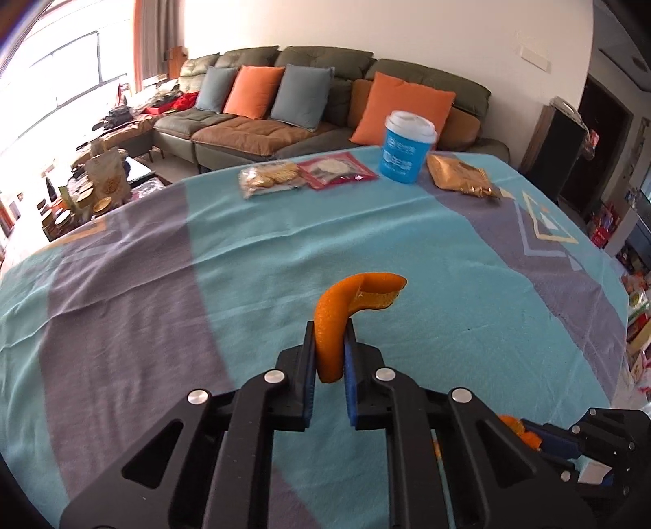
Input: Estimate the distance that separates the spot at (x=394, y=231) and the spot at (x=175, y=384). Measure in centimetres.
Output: 20.3 centimetres
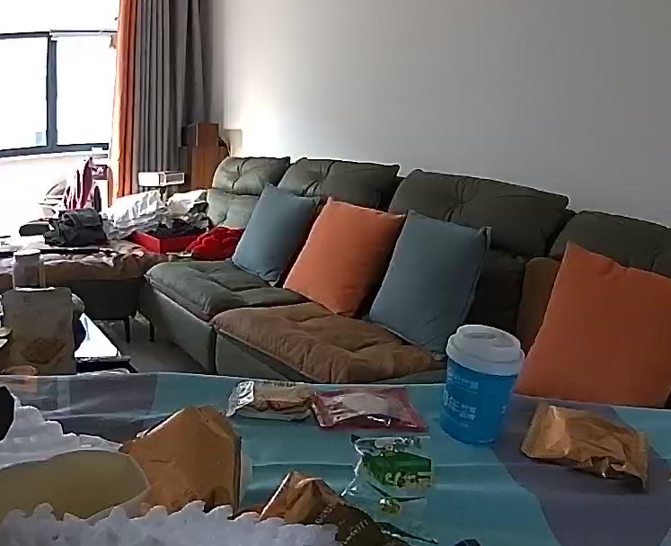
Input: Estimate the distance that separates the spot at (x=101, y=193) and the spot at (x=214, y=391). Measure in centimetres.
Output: 372.6 centimetres
